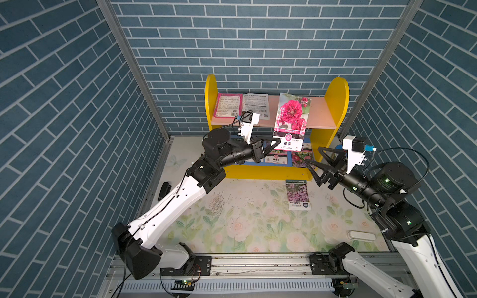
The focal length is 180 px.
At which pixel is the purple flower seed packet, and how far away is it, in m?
(298, 198), 0.941 m
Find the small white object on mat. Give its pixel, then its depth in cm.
(357, 235), 80.1 cm
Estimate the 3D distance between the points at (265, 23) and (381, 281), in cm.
99.4
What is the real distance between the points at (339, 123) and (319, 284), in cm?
63.2
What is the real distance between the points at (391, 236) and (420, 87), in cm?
63.0
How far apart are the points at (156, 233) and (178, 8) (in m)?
0.826
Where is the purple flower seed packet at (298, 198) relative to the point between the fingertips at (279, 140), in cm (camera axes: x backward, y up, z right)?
-36.7, -27.8, 16.2
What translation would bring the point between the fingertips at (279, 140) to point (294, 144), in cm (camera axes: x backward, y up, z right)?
-2.1, -1.2, 5.4
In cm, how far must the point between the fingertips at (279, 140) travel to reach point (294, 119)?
8.1
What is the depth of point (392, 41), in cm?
81.0
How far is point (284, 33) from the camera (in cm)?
80.0
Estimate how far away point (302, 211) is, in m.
0.907
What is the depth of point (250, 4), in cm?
72.0
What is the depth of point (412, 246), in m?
0.385
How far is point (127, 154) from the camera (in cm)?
86.1
